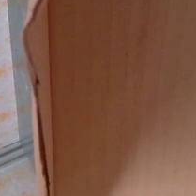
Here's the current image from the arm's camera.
- how far is the spot at pixel 143,117 from the paper box at 189,109 in real life
- 1.4 cm.
- what's the real distance the spot at pixel 81,26 to the spot at pixel 93,72
- 1.4 cm.
- How far is the spot at pixel 153,38 to the spot at pixel 69,131?
[A] 3.8 cm
[B] 7.5 cm
- [A]
- The spot at pixel 136,35 from the spot at pixel 59,72, distance?
- 2.4 cm.
- How far is the paper box at 189,109 from where the picture was taken?
[A] 3.0 cm
[B] 11.6 cm
[C] 1.5 cm
[D] 5.9 cm
- [B]
